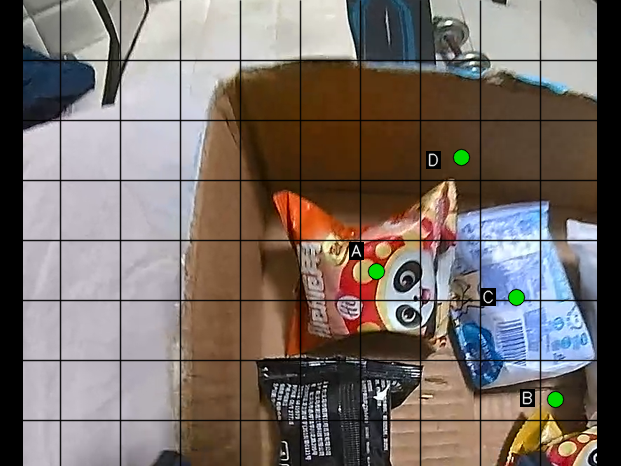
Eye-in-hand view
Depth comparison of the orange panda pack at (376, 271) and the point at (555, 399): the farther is the point at (555, 399).
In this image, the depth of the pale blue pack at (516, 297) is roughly 197 mm.
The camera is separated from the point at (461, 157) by 214 mm.
